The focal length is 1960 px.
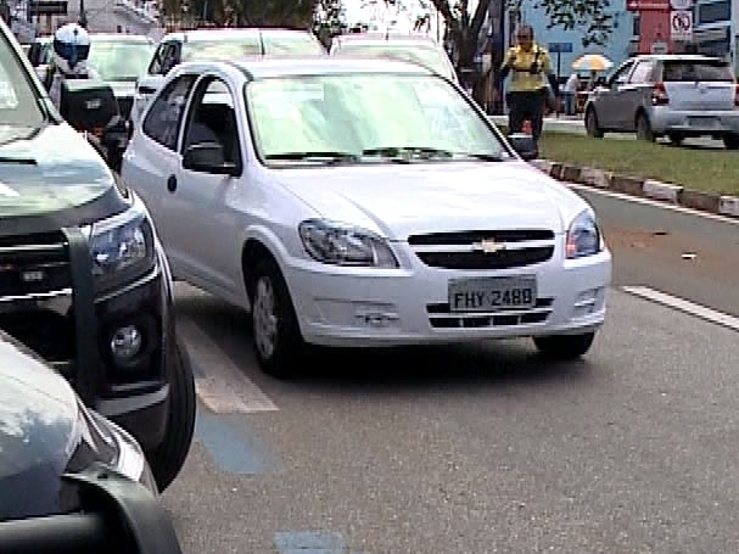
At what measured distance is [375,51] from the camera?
21.3m

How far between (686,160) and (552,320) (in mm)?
17952

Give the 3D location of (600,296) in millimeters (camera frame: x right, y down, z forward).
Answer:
(1124, 99, 9892)

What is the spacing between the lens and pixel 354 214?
9.58 meters

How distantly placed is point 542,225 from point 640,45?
68895mm

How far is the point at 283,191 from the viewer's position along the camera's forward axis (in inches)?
394

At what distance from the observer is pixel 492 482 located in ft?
24.9

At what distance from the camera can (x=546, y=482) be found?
24.9ft

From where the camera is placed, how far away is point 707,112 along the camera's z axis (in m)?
34.3

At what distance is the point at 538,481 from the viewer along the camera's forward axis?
300 inches

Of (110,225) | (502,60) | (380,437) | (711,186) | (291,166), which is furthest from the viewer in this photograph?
(502,60)

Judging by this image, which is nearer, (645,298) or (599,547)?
(599,547)

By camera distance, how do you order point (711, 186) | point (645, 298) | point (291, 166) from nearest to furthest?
point (291, 166) < point (645, 298) < point (711, 186)

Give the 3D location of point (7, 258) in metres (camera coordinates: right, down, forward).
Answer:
(-1.12, -0.06, 6.00)

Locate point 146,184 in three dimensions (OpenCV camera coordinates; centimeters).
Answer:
(-137, -57, 1206)

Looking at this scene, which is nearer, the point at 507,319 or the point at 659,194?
the point at 507,319

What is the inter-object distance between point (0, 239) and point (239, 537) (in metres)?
1.37

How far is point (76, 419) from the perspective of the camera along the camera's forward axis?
8.85 feet

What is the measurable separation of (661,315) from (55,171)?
6.38m

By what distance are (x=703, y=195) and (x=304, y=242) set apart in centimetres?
1236

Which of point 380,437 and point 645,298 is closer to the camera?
point 380,437

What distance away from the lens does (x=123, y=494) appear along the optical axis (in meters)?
2.43

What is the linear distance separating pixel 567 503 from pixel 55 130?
2335mm
